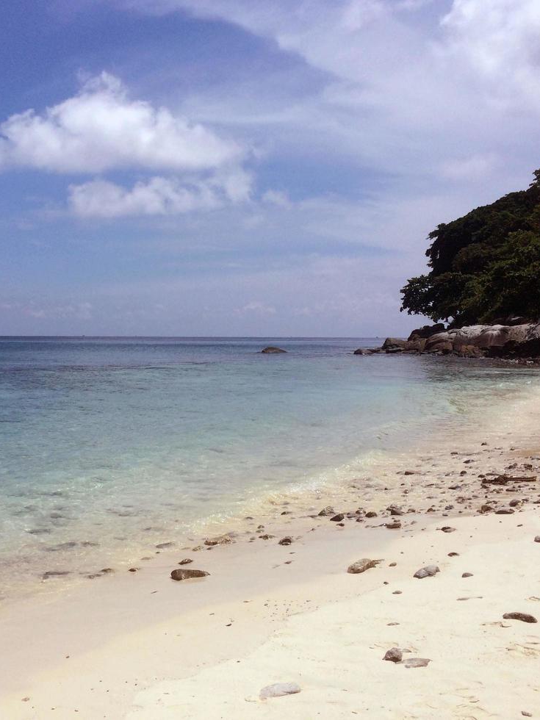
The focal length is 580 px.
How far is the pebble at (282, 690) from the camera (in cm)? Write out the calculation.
Edge pixels: (259, 693), (300, 687)
True size ~ 25.0 cm
Apparent size = sqrt((300 - 259)**2 + (693 - 687)**2) = 41 px
Distance from the camera = focal length * true size / apparent size = 580 * 25.0 / 41 = 353.7 cm
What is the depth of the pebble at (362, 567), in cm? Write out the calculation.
Edge pixels: (348, 573), (378, 559)
True size ~ 34.3 cm
Apparent size = sqrt((378 - 348)**2 + (573 - 559)**2) = 33 px
Distance from the camera = focal length * true size / apparent size = 580 * 34.3 / 33 = 602.8 cm
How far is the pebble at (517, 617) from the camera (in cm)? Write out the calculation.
Edge pixels: (503, 614), (537, 620)
True size ~ 24.6 cm
Apparent size = sqrt((537 - 503)**2 + (620 - 614)**2) = 35 px
Distance from the camera = focal length * true size / apparent size = 580 * 24.6 / 35 = 407.7 cm
